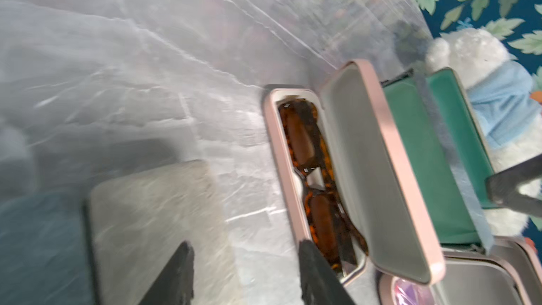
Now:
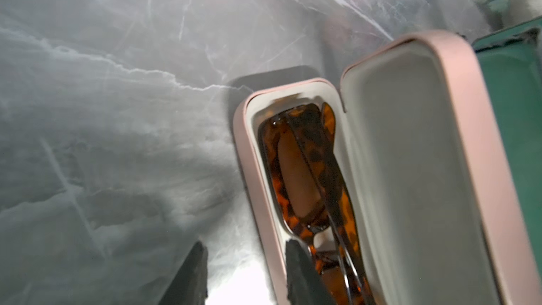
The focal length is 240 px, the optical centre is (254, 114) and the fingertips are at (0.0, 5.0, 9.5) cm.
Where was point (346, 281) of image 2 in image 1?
[328, 202]
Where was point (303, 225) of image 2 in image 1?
[301, 168]
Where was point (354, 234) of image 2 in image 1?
[331, 173]
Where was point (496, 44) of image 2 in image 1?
[398, 78]
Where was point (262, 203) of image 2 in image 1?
[281, 150]
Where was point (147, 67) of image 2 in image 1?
[223, 70]
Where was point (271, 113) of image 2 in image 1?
[284, 102]
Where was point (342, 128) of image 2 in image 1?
[321, 116]
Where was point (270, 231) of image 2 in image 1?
[286, 167]
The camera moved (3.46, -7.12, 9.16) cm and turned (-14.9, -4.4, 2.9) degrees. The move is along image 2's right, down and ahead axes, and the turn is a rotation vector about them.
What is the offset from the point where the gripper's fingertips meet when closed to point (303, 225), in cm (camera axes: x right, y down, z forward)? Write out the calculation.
Same point in image 1: (301, 168)
Lens distortion: small
With the camera's turn undone = (301, 168) rotated by (14.9, 4.4, -2.9) degrees = (320, 102)
Shift in y = 102 - 225 = -123 px
Pixels from centre = 102 - 114 = -12 px
Depth = (focal length × move down - pixels from centre × move ahead) / shift = (240 × (-7.12) - (-12) × 9.16) / (-123) = (-1708.8 - (-109.92)) / (-123) = -1598.88 / (-123) = 13.0 cm
Right of the camera ≈ 2.6 cm
Down from the camera ≈ 5.6 cm
From the fingertips = (right, down, depth) - fingertips = (2.6, 5.6, 13.0) - (0.0, 5.0, 9.5) = (2.6, 0.6, 3.5) cm
Between the fingers? no
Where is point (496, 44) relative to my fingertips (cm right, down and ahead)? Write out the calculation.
Same point in image 1: (398, 78)
Lens distortion: small
With the camera's turn undone = (398, 78) rotated by (14.9, 4.4, -2.9) degrees = (434, -3)
Shift in x = 434 - 496 = -62 px
Pixels from centre = 434 - 254 = 180 px
Depth = (focal length × move right - pixels from centre × move ahead) / shift = (240 × 3.46 - 180 × 9.16) / (-62) = (830.4 - 1648.8) / (-62) = -818.4 / (-62) = 13.2 cm
Right of the camera ≈ 13.4 cm
Down from the camera ≈ -3.7 cm
From the fingertips = (right, down, depth) - fingertips = (13.4, -3.7, 13.2) - (0.0, 5.0, 9.5) = (13.4, -8.7, 3.7) cm
Between the fingers? no
